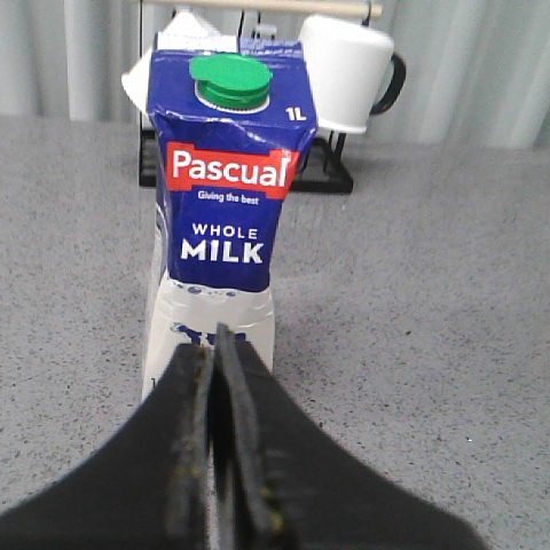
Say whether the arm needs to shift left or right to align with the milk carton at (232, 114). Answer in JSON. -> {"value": "right"}
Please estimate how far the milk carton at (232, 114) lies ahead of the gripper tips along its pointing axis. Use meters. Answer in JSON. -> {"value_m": 0.131}
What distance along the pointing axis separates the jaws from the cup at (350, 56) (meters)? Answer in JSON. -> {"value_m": 0.406}
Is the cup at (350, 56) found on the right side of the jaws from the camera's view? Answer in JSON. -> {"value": true}
